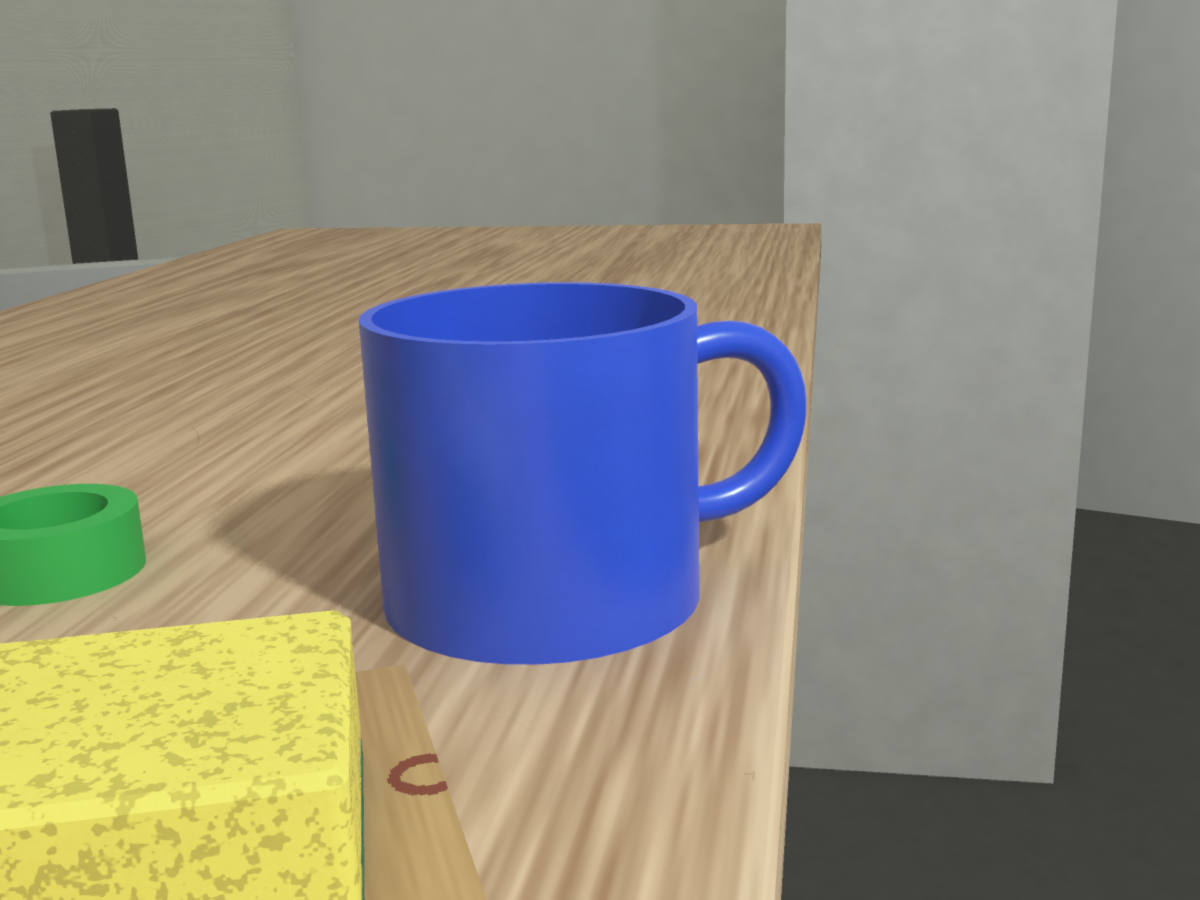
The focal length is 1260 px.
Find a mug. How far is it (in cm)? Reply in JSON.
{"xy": [552, 463], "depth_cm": 28.4}
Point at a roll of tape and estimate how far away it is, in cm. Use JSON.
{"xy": [69, 547], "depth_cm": 34.0}
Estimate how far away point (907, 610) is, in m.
1.898
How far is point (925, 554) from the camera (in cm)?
186.8
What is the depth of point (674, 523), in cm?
30.6
